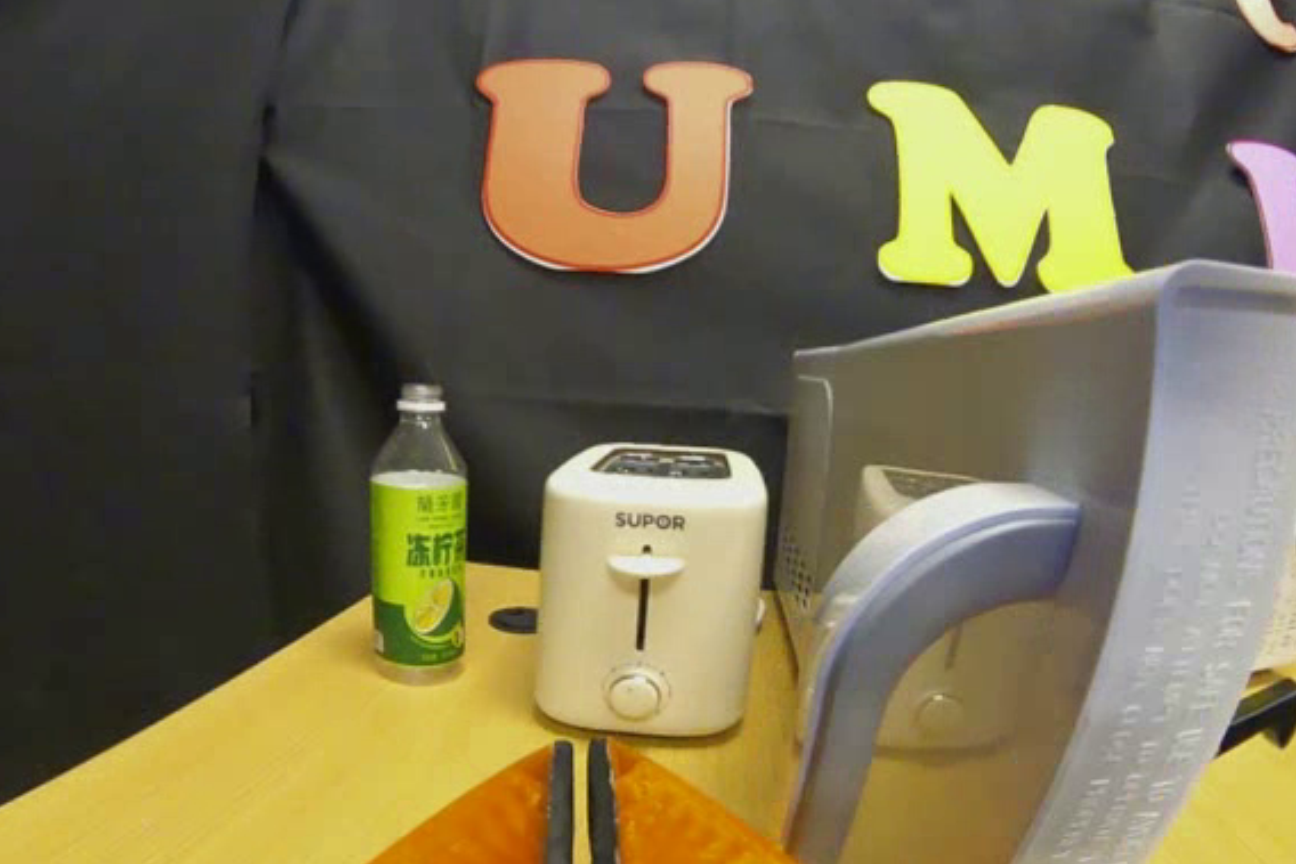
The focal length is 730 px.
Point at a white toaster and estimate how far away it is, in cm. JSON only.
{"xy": [651, 504], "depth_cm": 35.0}
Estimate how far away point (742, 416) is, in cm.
73.3
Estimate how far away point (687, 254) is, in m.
0.730
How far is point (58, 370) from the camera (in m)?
0.548
